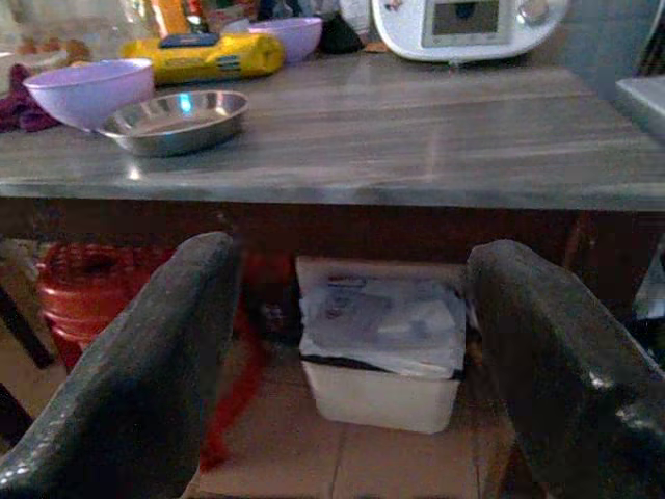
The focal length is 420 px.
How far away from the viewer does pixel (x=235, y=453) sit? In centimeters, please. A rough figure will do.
Around 92cm.
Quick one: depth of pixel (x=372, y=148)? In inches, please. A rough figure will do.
Its depth is about 15in.
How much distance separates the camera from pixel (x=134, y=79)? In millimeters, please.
About 479mm.
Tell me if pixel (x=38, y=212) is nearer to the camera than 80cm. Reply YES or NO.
YES
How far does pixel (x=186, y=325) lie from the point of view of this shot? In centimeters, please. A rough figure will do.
That's 7cm.
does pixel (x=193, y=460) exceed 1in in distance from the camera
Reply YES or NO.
YES
